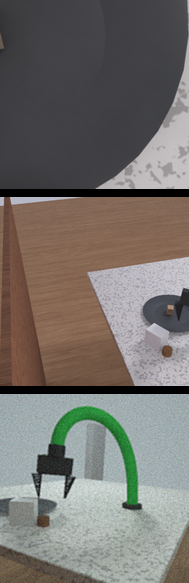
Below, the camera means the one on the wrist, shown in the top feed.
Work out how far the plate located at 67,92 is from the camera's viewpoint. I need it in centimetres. 19.5
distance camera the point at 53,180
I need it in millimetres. 202
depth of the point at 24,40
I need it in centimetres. 19.3
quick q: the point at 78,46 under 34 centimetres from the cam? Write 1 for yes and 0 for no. 1
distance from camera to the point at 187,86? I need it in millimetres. 184
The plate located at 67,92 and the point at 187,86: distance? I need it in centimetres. 9.0
